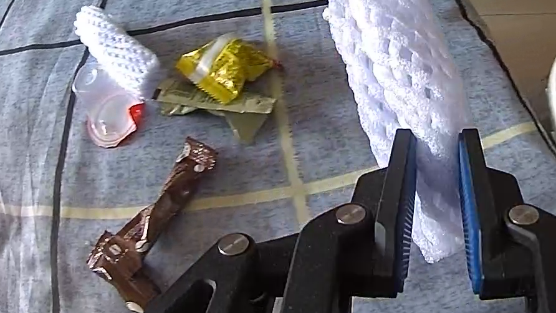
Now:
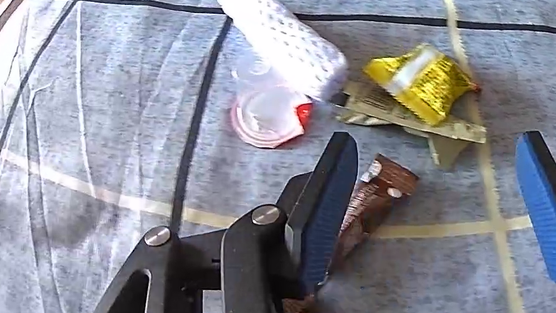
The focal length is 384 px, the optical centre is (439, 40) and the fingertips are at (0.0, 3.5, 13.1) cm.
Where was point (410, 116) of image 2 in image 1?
[208, 99]
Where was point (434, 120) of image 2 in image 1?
[227, 99]
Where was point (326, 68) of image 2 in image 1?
[142, 70]
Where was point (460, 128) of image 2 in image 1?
[251, 103]
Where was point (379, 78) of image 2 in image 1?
[187, 70]
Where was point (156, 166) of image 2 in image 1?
[41, 178]
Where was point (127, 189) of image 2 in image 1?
[25, 201]
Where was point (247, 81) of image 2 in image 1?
[98, 95]
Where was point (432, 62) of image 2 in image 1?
[224, 47]
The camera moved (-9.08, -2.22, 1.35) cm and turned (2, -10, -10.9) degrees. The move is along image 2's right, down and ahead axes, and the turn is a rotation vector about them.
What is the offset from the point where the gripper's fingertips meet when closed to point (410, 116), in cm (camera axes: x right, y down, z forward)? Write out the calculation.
Match in image 1: (208, 99)
Lens distortion: too large to triangulate
Estimated depth ≈ 20.5 cm
Right of the camera = (x - centre x) · depth / focal length = (410 - 439) · 20.5 / 384 = -1.5 cm
Down from the camera = (y - centre y) · depth / focal length = (116 - 40) · 20.5 / 384 = 4.1 cm
From the fingertips = (right, down, depth) - fingertips = (-1.5, 4.1, 20.5) - (0.0, 3.5, 13.1) = (-1.5, 0.6, 7.4) cm
Between the fingers? no
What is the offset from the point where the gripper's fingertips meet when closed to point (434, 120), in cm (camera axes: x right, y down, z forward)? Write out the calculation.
Match in image 1: (227, 99)
Lens distortion: too large to triangulate
Estimated depth ≈ 20.5 cm
Right of the camera = (x - centre x) · depth / focal length = (434 - 439) · 20.5 / 384 = -0.3 cm
Down from the camera = (y - centre y) · depth / focal length = (120 - 40) · 20.5 / 384 = 4.3 cm
From the fingertips = (right, down, depth) - fingertips = (-0.3, 4.3, 20.5) - (0.0, 3.5, 13.1) = (-0.3, 0.8, 7.4) cm
Between the fingers? no
